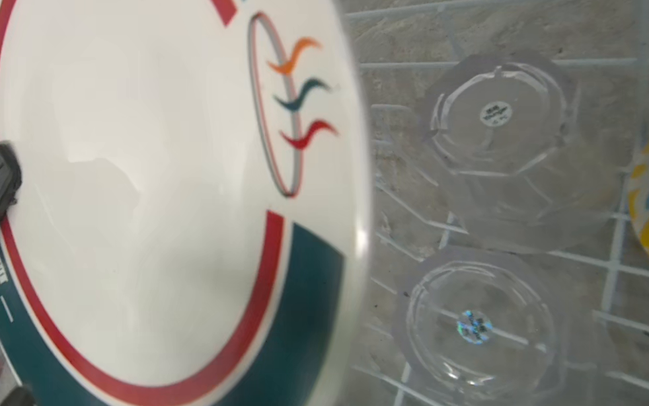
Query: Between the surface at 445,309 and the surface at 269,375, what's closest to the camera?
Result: the surface at 269,375
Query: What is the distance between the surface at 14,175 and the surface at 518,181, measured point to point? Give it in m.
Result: 0.226 metres
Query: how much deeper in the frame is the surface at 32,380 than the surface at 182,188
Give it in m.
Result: 0.034 metres
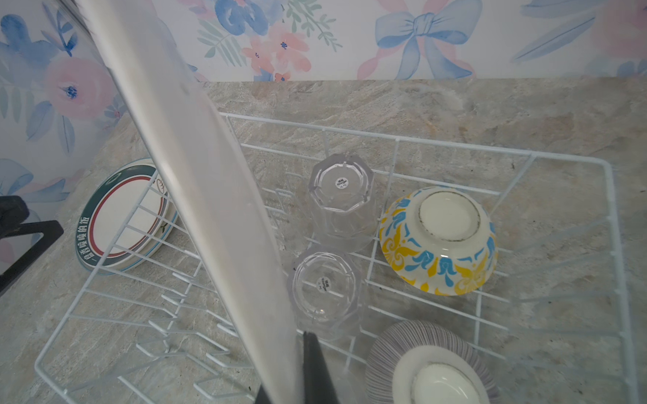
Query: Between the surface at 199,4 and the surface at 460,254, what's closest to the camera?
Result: the surface at 460,254
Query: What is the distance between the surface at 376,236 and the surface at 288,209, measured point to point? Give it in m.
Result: 0.139 metres
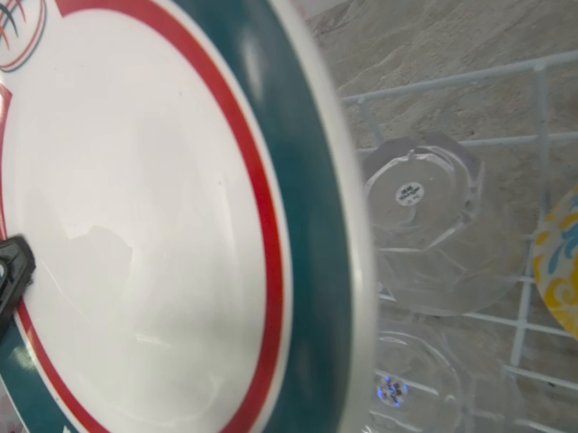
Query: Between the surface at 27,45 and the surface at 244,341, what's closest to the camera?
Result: the surface at 244,341
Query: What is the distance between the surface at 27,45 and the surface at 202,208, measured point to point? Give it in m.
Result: 0.095 metres
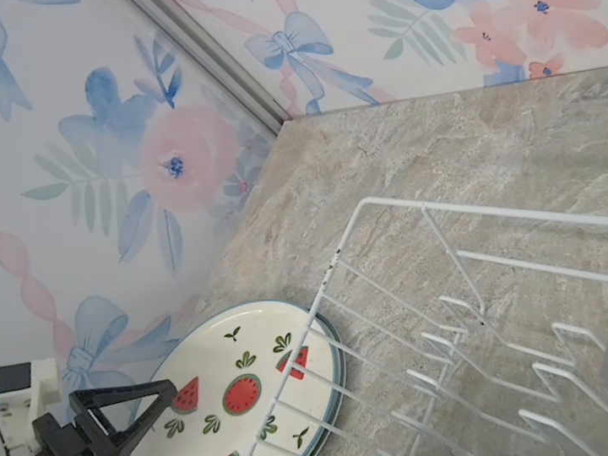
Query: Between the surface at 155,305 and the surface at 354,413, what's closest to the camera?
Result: the surface at 354,413
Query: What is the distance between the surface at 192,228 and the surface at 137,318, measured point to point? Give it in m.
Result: 0.132 metres
